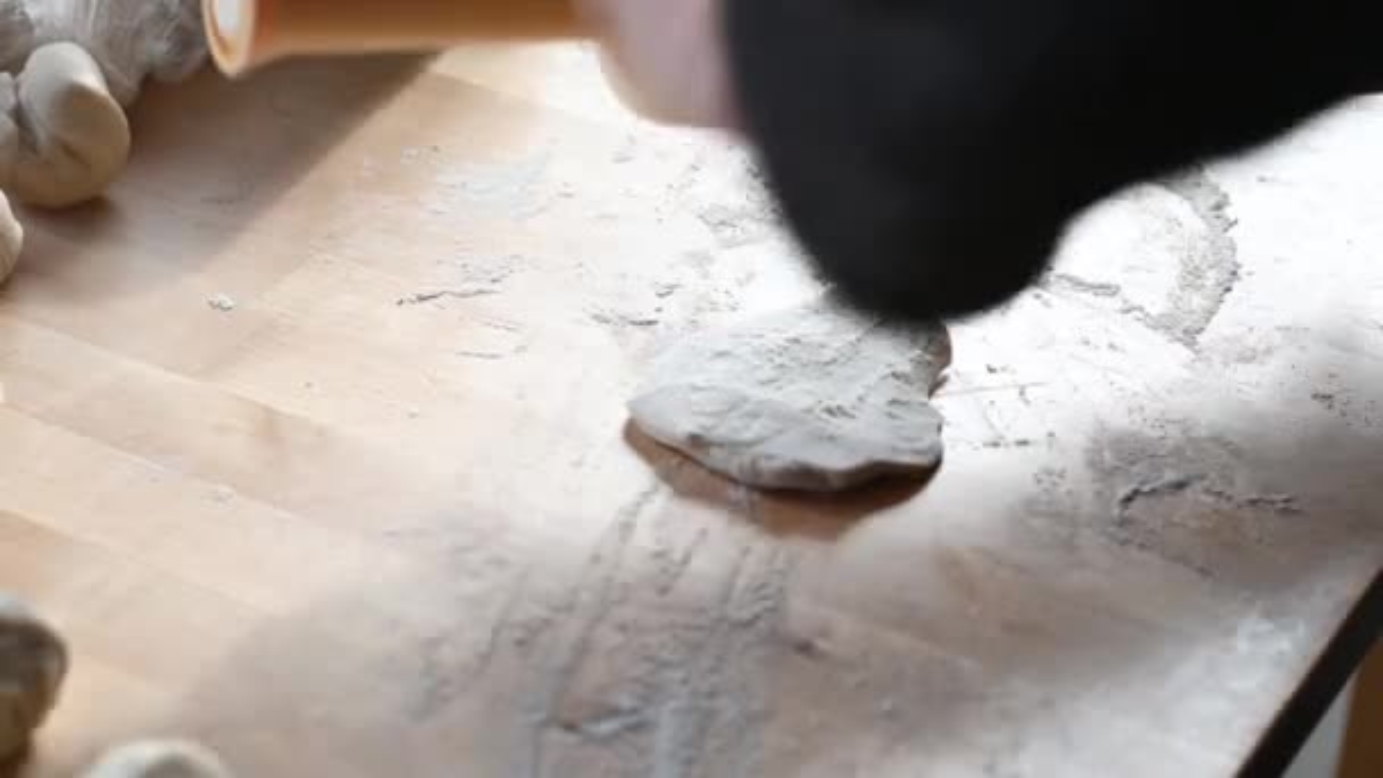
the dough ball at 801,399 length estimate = 0.12 m
